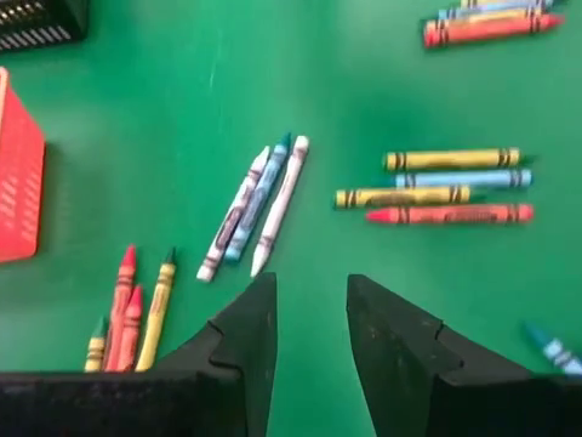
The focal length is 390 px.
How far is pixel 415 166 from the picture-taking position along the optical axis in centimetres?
24.2

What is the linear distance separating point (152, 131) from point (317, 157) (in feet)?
0.381

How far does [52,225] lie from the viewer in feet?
0.820

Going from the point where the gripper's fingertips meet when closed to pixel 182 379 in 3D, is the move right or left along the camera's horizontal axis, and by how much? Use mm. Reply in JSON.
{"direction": "left", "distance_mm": 16}

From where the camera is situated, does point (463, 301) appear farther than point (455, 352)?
Yes

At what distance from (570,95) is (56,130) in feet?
1.144

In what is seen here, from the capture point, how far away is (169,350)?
0.715ft

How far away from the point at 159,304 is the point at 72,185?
0.360 ft

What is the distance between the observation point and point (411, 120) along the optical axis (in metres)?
0.258

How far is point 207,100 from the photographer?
275 millimetres

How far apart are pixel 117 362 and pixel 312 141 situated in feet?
0.575

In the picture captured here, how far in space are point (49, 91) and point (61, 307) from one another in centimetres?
16.6

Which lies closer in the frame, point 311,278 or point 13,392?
point 13,392

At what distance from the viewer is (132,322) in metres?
0.217

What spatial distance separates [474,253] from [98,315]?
22.1 centimetres

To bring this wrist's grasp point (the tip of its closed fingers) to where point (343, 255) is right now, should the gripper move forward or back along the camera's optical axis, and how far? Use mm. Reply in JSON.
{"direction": "forward", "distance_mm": 120}

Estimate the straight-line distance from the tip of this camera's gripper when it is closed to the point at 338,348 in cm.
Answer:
11.6

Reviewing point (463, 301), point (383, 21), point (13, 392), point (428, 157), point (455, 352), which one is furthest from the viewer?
point (383, 21)

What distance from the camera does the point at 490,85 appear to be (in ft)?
0.861

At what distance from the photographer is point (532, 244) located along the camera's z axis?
0.739 ft

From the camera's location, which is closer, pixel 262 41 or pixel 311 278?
pixel 311 278

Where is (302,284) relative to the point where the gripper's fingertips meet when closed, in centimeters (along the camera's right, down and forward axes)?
(0.0, 1.8, 11.6)

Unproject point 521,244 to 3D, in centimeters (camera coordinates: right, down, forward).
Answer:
(13.1, 1.5, 22.6)

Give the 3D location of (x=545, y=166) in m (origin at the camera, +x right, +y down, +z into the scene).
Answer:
(0.153, -0.031, 0.240)

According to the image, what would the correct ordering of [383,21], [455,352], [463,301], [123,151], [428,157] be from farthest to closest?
1. [383,21]
2. [123,151]
3. [428,157]
4. [463,301]
5. [455,352]

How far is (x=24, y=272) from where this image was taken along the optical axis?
0.787 ft

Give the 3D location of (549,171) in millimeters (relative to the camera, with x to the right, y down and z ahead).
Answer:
(155, -28, 239)
